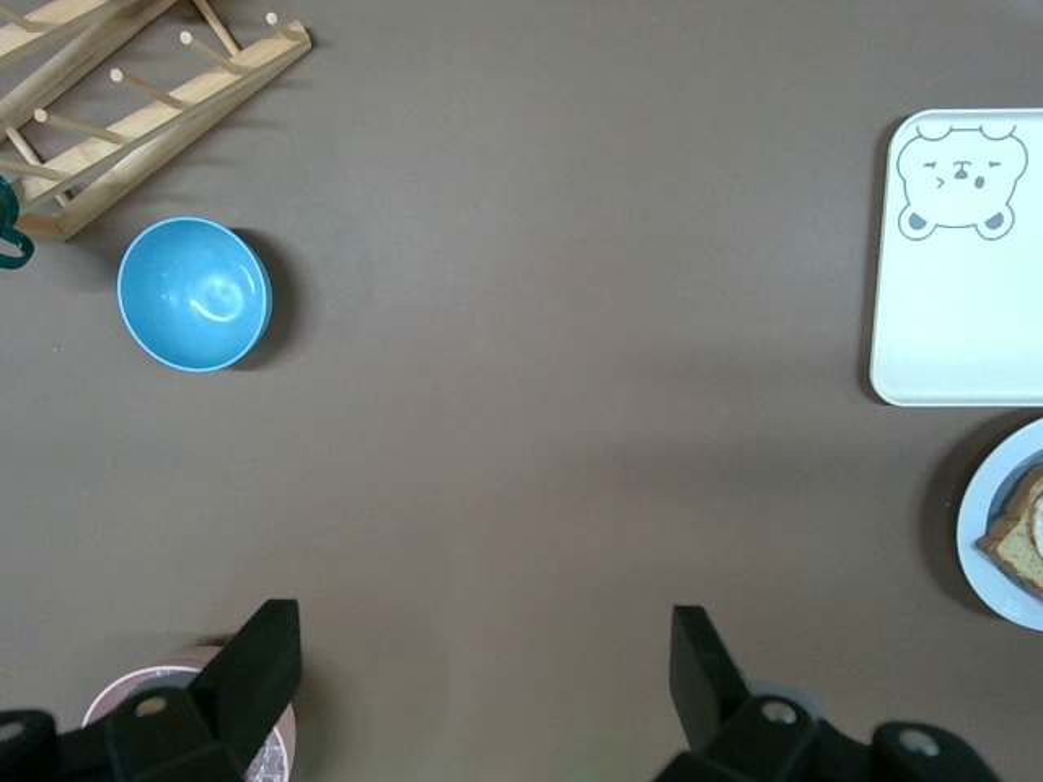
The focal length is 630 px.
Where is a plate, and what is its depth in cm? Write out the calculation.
Position in the image: (957, 318)
Endpoints: (956, 111), (956, 404)
Span in pixels = 404 − 111 = 293 px
Physical span ≈ 26.6 cm
Depth = focal length × physical span / span in pixels = 630 × 26.6 / 293 = 57.2 cm
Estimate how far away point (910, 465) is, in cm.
61.2
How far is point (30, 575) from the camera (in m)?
0.653
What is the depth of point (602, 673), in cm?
65.2
